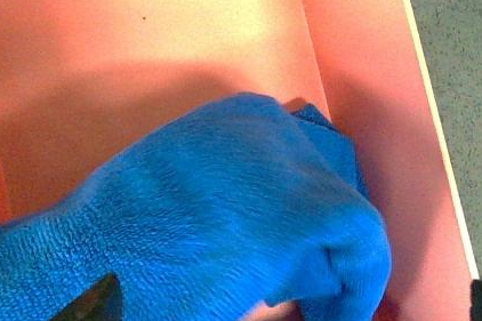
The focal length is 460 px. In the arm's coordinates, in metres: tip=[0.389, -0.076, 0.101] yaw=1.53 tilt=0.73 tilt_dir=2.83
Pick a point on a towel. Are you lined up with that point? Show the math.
Towel: pixel (194, 235)
Going straight down, the gripper lands at: (222, 277)
Offset right in the image ~ -0.011 m
Offset up in the image ~ 0.016 m
Image right, in the arm's axes = (cos(yaw), sin(yaw)) = (cos(1.53), sin(1.53)) = (0.041, 0.999)
Image up, in the arm's axes = (-sin(yaw), cos(yaw)) = (-0.999, 0.041)
Move = offset right * image right + offset up * image up = -0.011 * (0.041, 0.999) + 0.016 * (-0.999, 0.041) = (-0.016, -0.010) m
Target = tip + move = (0.389, -0.076) + (-0.016, -0.010) = (0.373, -0.086) m
Distance to move = sqrt((-0.016)**2 + (-0.010)**2) = 0.019 m
Lined up (within 0.02 m)? 0.019 < 0.02, so yes
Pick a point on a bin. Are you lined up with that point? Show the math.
Bin: pixel (363, 55)
Going straight down, the gripper lands at: (222, 277)
Offset right in the image ~ 0.092 m
Offset up in the image ~ 0.129 m
Image right, in the arm's axes = (cos(yaw), sin(yaw)) = (cos(1.53), sin(1.53)) = (0.041, 0.999)
Image up, in the arm's axes = (-sin(yaw), cos(yaw)) = (-0.999, 0.041)
Move = offset right * image right + offset up * image up = 0.092 * (0.041, 0.999) + 0.129 * (-0.999, 0.041) = (-0.125, 0.097) m
Target = tip + move = (0.389, -0.076) + (-0.125, 0.097) = (0.264, 0.021) m
Distance to move = sqrt((-0.125)**2 + 0.097**2) = 0.158 m
Lined up (within 0.02 m)? 0.158 >= 0.02, so no
